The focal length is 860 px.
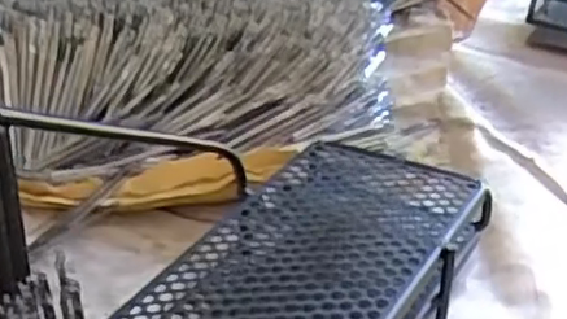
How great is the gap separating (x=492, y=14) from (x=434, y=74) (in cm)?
24.7

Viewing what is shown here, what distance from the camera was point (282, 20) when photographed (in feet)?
2.87

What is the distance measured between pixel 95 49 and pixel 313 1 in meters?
0.26

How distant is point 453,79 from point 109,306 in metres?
0.50

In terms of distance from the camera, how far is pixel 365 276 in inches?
20.44

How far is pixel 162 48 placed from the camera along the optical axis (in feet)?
2.65

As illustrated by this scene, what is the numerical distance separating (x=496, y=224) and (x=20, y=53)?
0.44 meters

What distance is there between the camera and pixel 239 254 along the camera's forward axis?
54.1cm

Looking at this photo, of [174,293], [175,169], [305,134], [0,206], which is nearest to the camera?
[0,206]

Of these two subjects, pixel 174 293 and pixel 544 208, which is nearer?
pixel 174 293

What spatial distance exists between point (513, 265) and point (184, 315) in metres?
0.29

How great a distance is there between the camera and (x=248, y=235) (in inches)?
22.12

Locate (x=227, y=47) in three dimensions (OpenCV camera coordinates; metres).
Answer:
(-0.053, -0.108, 0.833)

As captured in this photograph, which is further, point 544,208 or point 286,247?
point 544,208

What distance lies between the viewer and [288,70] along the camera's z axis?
0.84 meters

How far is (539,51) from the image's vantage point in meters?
1.04

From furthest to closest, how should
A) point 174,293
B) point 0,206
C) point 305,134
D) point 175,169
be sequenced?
point 305,134
point 175,169
point 174,293
point 0,206

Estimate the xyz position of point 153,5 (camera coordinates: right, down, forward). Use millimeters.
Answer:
(-124, -148, 838)

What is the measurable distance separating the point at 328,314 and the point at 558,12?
725 mm

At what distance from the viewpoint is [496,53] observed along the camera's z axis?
40.30 inches

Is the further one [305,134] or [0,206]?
[305,134]

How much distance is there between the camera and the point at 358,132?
817 mm

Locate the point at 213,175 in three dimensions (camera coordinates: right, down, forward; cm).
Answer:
(-5.6, 1.3, 69.3)
